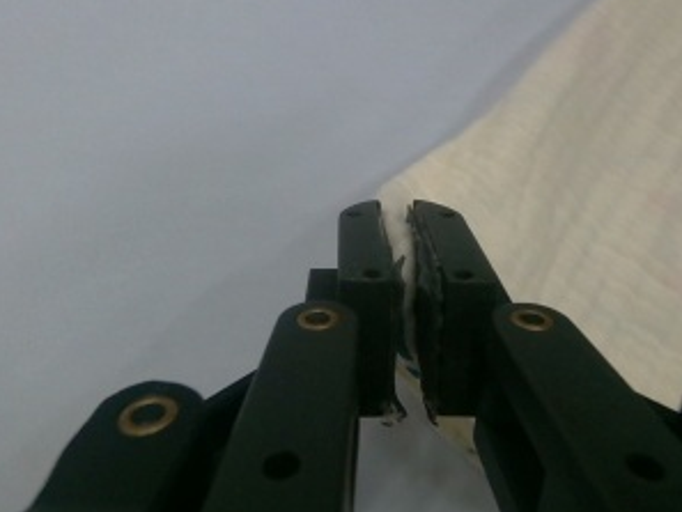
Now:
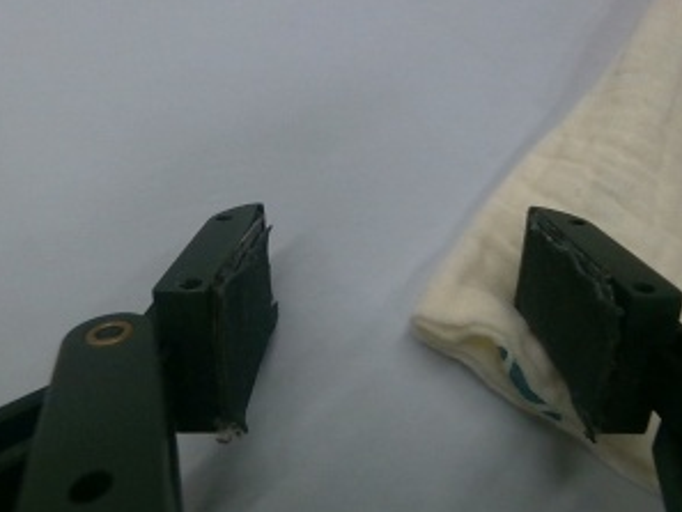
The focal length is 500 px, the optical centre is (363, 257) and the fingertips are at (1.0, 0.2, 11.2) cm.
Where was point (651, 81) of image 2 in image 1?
[529, 109]
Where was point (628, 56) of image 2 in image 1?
[517, 86]
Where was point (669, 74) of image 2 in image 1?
[545, 106]
